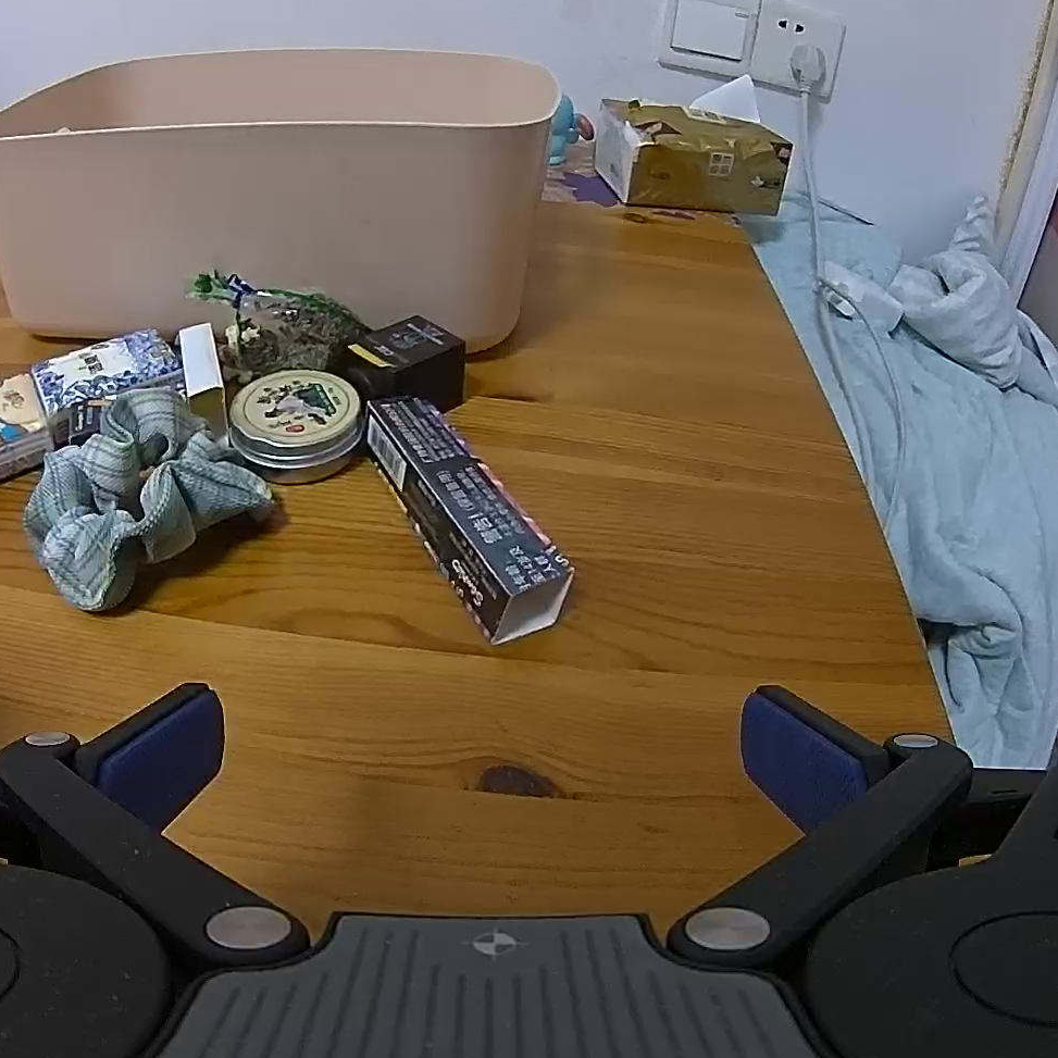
The black box at (502, 567), as compared with the round tin at (297, 420), is found further to the right in the image.
Considering only the image's vertical axis, the way the round tin at (297, 420) lies from the beige plastic tub at (382, 178) is down.
Toward the black box at (502, 567), the beige plastic tub at (382, 178) must move in the image in this vertical direction: down.
